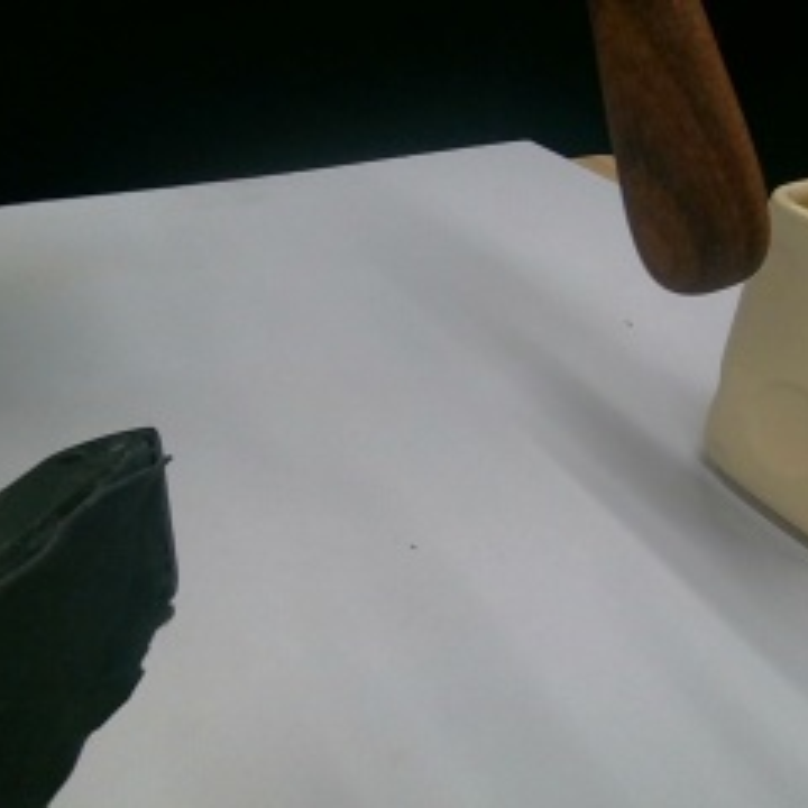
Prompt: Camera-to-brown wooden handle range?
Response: Roughly 0.176 m from the viewpoint.

